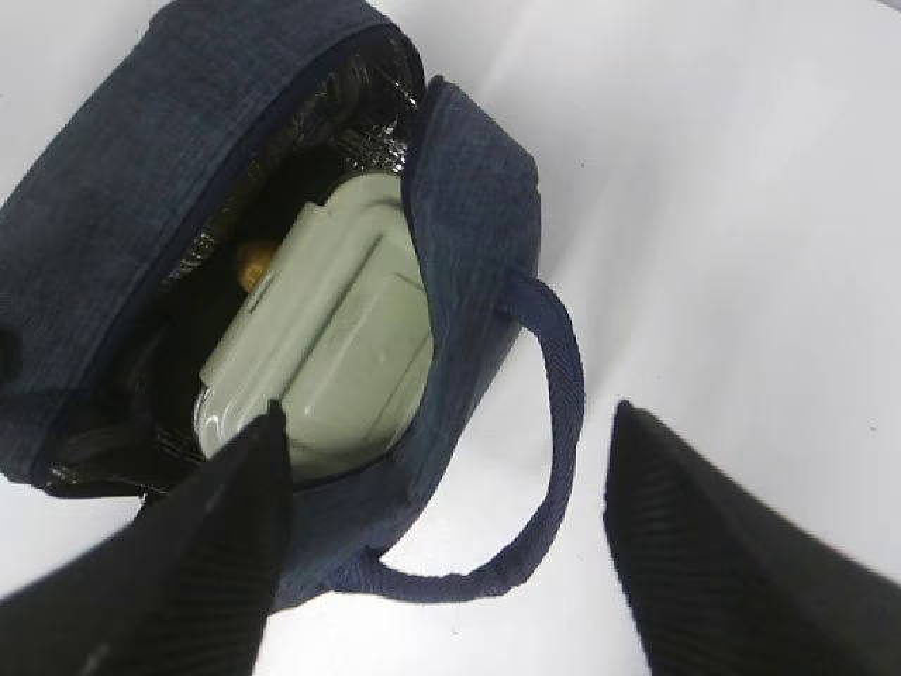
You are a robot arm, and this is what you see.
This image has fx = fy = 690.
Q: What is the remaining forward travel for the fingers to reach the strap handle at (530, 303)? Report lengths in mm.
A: 136 millimetres along the approach axis.
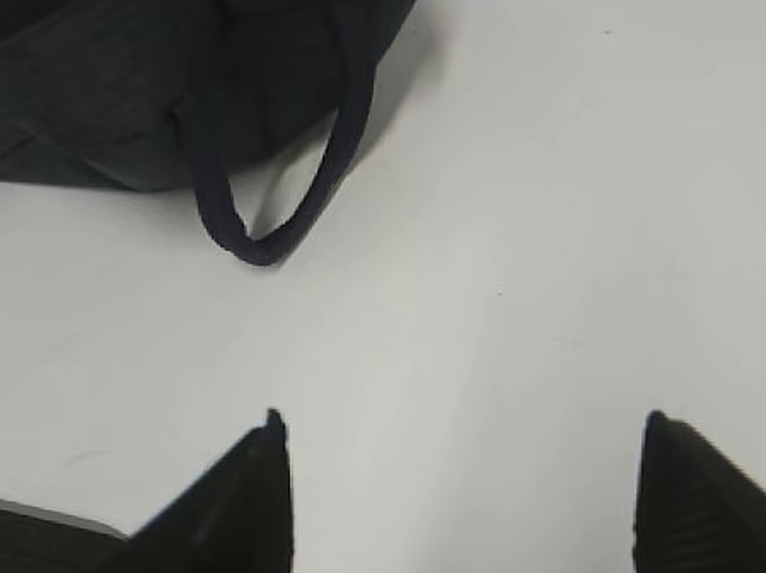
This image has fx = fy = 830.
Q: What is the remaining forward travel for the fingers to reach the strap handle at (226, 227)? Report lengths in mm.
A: 268 millimetres along the approach axis.
